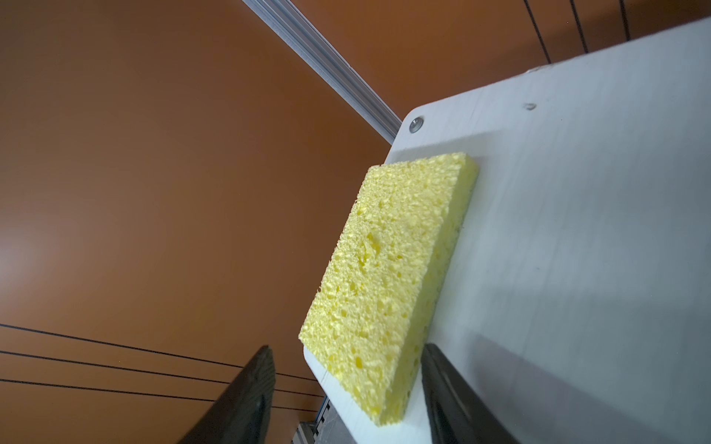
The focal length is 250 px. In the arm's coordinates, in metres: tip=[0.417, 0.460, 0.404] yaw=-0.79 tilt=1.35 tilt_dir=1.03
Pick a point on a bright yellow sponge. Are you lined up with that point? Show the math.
Bright yellow sponge: pixel (366, 324)
Where the gripper would land if it went straight down: (386, 369)
Error right in the picture: about -0.008 m
Error up in the picture: about 0.020 m
Picture right, in the arm's axes = (cos(yaw), sin(yaw)) = (cos(-0.79), sin(-0.79)) = (0.704, -0.710)
Picture up, in the arm's axes = (-sin(yaw), cos(yaw)) = (0.710, 0.704)
Move = error right * picture right + error up * picture up = -0.008 * (0.704, -0.710) + 0.020 * (0.710, 0.704) = (0.009, 0.020) m
New position = tip + move = (0.417, 0.460) + (0.009, 0.020) = (0.426, 0.480) m
Length of the move = sqrt(0.009^2 + 0.020^2) = 0.022 m
Lined up (within 0.02 m)? 0.022 >= 0.02, so no
